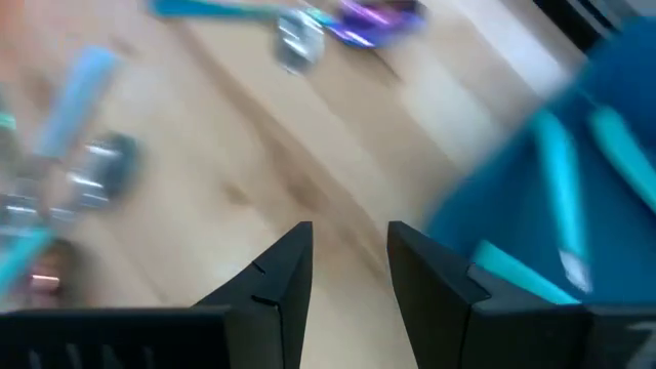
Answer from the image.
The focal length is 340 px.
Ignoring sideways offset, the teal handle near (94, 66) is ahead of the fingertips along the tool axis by 16.7 centimeters.
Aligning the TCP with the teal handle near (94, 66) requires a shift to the left.
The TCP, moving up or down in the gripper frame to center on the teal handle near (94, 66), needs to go 5.1 centimeters up.
